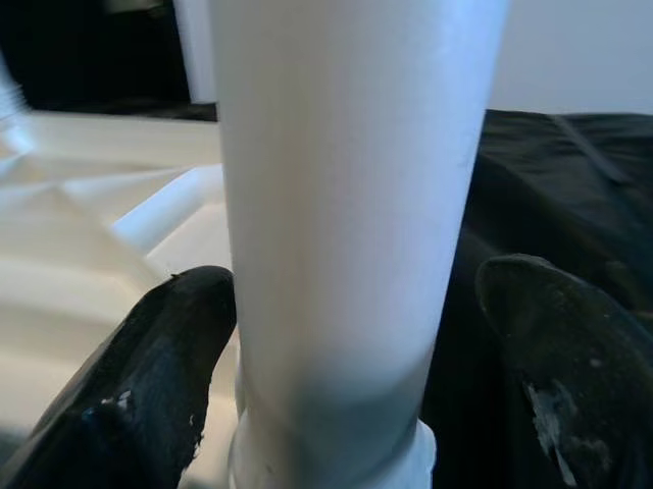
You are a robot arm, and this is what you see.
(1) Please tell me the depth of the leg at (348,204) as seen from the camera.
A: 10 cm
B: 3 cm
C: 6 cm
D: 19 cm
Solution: C
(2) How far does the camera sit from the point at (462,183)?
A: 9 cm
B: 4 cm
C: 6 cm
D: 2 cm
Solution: C
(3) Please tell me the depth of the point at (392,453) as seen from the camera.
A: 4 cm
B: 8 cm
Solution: B
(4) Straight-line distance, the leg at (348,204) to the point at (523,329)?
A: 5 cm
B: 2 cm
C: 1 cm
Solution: A
